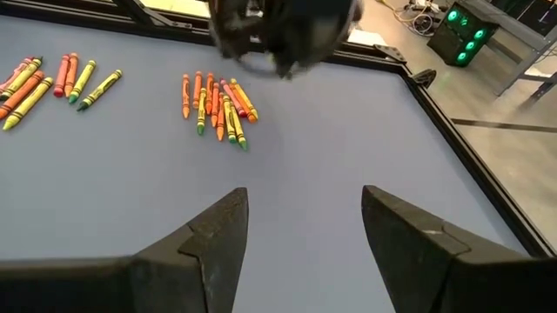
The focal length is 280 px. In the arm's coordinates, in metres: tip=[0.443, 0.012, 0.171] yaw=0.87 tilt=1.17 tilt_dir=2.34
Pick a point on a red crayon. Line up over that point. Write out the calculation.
Red crayon: at (28, 59)
Where the gripper would land: below the picture
Offset right in the picture ≈ -0.308 m
Offset up in the picture ≈ 0.278 m
Picture right, in the arm's axes = (cos(yaw), sin(yaw)) = (cos(0.87), sin(0.87)) = (0.645, 0.764)
Picture up, in the arm's axes = (-sin(yaw), cos(yaw)) = (-0.764, 0.645)
Move = offset right * picture right + offset up * picture up = -0.308 * (0.645, 0.764) + 0.278 * (-0.764, 0.645) = (-0.411, -0.056) m
Goal = tip + move = (0.443, 0.012) + (-0.411, -0.056) = (0.032, -0.044) m
Length of the move = sqrt((-0.411)^2 + (-0.056)^2) = 0.415 m
Already lined up (within 0.02 m)? 0.415 >= 0.02, so no
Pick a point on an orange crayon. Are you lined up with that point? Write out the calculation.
Orange crayon: at (36, 78)
Where the gripper would land: below the picture
Offset right in the picture ≈ -0.282 m
Offset up in the picture ≈ 0.246 m
Picture right, in the arm's axes = (cos(yaw), sin(yaw)) = (cos(0.87), sin(0.87)) = (0.645, 0.764)
Picture up, in the arm's axes = (-sin(yaw), cos(yaw)) = (-0.764, 0.645)
Move = offset right * picture right + offset up * picture up = -0.282 * (0.645, 0.764) + 0.246 * (-0.764, 0.645) = (-0.370, -0.057) m
Goal = tip + move = (0.443, 0.012) + (-0.370, -0.057) = (0.073, -0.045) m
Length of the move = sqrt((-0.370)^2 + (-0.057)^2) = 0.374 m
Lined up (within 0.02 m)? 0.374 >= 0.02, so no
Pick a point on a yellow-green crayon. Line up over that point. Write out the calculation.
Yellow-green crayon: at (115, 76)
Where the gripper would land: below the picture
Offset right in the picture ≈ -0.203 m
Offset up in the picture ≈ 0.280 m
Picture right, in the arm's axes = (cos(yaw), sin(yaw)) = (cos(0.87), sin(0.87)) = (0.645, 0.764)
Picture up, in the arm's axes = (-sin(yaw), cos(yaw)) = (-0.764, 0.645)
Move = offset right * picture right + offset up * picture up = -0.203 * (0.645, 0.764) + 0.280 * (-0.764, 0.645) = (-0.345, 0.026) m
Goal = tip + move = (0.443, 0.012) + (-0.345, 0.026) = (0.098, 0.038) m
Length of the move = sqrt((-0.345)^2 + 0.026^2) = 0.346 m
Already lined up (within 0.02 m)? 0.346 >= 0.02, so no
